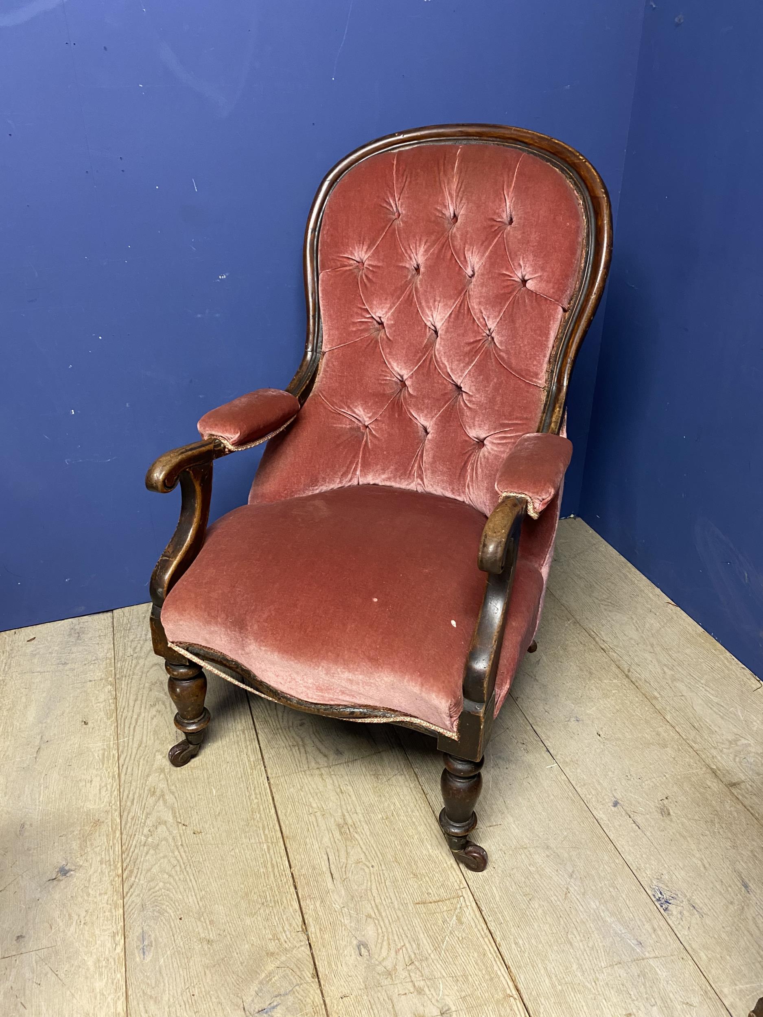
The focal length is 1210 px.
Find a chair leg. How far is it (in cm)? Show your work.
Position in the image: (462, 810)
Opposite edges: (457, 757), (467, 867)
Apparent size = √((467 - 457)² + (867 - 757)²) = 110 px
True size ≈ 16.0 cm
Depth = focal length × true size / apparent size = 1210 × 16.0 / 110 = 176.0 cm
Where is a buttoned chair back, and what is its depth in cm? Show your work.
Position in the image: (434, 317)
Opposite edges: (361, 482), (520, 137)
Apparent size = √((520 - 361)² + (482 - 137)²) = 380 px
True size ≈ 63.6 cm
Depth = focal length × true size / apparent size = 1210 × 63.6 / 380 = 202.5 cm
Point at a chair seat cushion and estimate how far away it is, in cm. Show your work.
Position in the image: (351, 598)
Opposite edges: (177, 583), (534, 616)
Apparent size = √((534 - 177)² + (616 - 583)²) = 359 px
True size ≈ 51.5 cm
Depth = focal length × true size / apparent size = 1210 × 51.5 / 359 = 173.6 cm
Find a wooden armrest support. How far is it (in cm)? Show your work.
Position in the image: (488, 629)
Opposite edges: (466, 757), (511, 496)
Apparent size = √((511 - 466)² + (757 - 496)²) = 265 px
True size ≈ 35.5 cm
Depth = focal length × true size / apparent size = 1210 × 35.5 / 265 = 162.1 cm
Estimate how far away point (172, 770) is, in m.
1.967
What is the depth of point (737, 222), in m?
2.083
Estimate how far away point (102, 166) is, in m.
2.079
